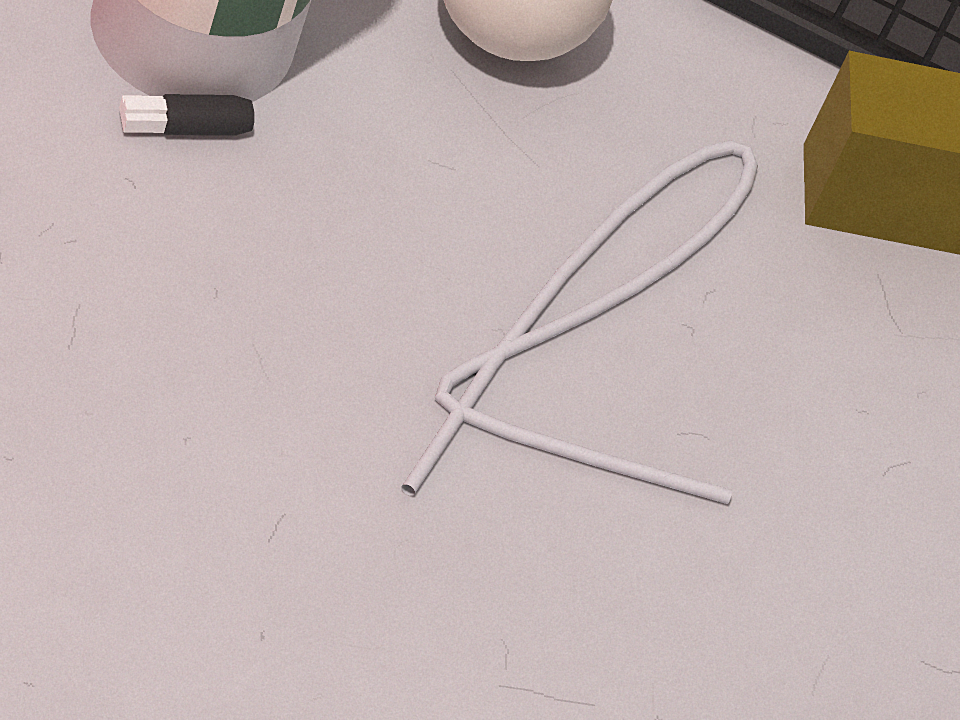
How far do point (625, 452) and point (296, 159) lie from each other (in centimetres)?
16.3

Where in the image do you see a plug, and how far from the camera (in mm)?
[187, 114], 1327 mm

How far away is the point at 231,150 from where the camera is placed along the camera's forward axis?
52.65 inches

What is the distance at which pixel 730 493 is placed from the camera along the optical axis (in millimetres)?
1292

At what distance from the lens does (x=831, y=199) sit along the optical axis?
4.507ft

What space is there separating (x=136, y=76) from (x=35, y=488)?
184 millimetres

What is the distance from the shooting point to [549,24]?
135.8 centimetres

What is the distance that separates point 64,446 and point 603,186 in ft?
0.801

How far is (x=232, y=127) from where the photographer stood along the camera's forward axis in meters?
1.333

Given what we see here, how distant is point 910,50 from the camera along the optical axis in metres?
1.431

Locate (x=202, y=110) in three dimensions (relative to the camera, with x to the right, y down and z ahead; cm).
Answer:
(-9.9, -8.9, 132.9)

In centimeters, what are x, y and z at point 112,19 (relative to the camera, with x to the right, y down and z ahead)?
(-13.1, -12.2, 133.4)

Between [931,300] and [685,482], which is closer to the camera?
[685,482]

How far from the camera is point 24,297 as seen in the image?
127.4cm

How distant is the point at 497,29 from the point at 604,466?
0.177 metres

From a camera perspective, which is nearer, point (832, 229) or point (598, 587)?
point (598, 587)

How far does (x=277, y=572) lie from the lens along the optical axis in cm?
123.1
